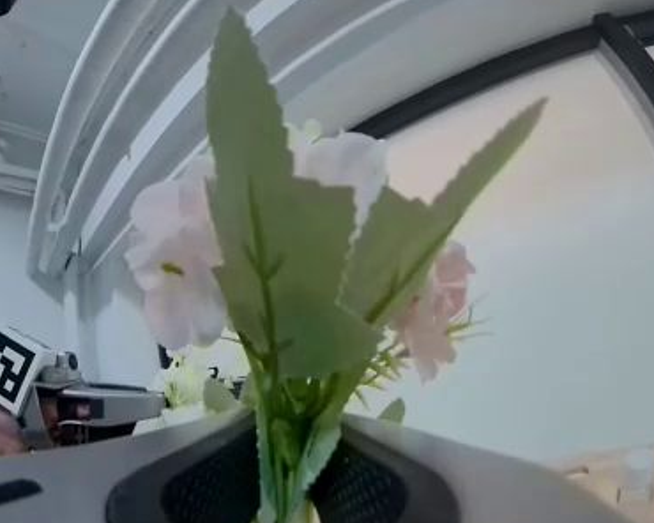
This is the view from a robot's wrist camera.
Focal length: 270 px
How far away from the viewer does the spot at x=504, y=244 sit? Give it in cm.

Approximately 76.3 cm.

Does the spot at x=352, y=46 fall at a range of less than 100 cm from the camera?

yes

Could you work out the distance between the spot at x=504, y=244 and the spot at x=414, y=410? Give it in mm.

About 605 mm.

